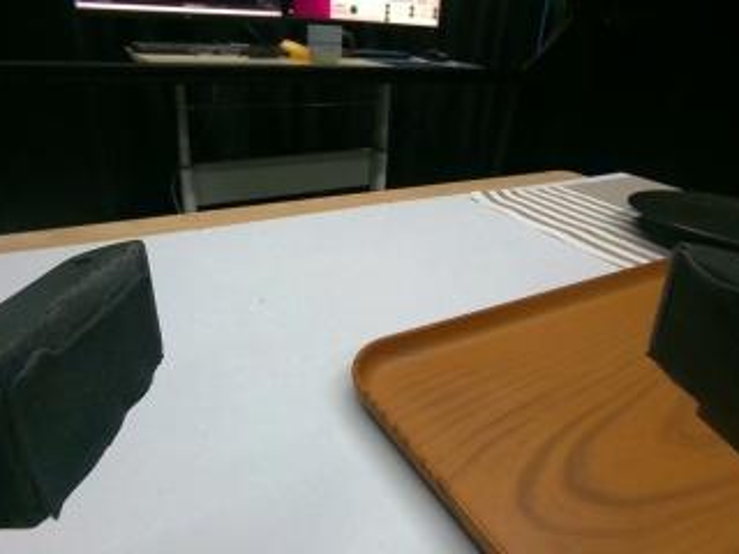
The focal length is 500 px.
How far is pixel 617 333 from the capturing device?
0.321 meters

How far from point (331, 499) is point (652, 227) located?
17.82 inches

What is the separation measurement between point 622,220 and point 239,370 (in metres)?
0.452

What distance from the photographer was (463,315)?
1.005ft

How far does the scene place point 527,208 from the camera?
562mm

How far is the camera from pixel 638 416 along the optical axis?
0.250 meters

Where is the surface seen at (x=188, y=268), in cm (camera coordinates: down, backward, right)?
(-0.6, -37.7, -13.6)

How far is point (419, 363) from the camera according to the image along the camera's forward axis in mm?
280

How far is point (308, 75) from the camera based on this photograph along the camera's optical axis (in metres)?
1.271

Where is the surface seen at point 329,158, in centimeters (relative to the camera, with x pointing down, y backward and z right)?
(-40.9, -172.8, -13.9)

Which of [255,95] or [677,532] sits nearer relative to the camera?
[677,532]

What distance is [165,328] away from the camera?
0.303 m

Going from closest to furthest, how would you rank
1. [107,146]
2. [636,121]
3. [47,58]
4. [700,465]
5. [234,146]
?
[700,465] → [636,121] → [47,58] → [107,146] → [234,146]

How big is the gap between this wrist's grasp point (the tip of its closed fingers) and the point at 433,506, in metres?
0.125

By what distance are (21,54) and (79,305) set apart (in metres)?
1.594

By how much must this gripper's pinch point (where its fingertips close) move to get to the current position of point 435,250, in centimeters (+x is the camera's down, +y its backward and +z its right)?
(-2.5, -32.5, 4.7)

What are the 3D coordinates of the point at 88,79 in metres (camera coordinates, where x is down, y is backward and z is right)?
(-0.417, -1.051, -0.592)

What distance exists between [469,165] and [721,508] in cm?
193.7

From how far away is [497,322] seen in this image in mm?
319

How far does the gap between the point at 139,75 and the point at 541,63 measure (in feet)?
3.363

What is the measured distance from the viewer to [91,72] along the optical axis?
3.448 ft

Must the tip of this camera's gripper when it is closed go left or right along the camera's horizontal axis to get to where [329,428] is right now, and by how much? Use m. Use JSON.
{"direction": "left", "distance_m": 0.029}

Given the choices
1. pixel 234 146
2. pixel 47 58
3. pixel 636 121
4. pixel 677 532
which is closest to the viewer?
pixel 677 532

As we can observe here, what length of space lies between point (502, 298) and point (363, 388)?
0.159m

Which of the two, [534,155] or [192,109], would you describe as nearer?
[534,155]

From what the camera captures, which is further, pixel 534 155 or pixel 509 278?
pixel 534 155

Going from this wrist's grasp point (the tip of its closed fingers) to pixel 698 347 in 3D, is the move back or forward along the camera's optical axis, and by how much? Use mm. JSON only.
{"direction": "back", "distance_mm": 31}
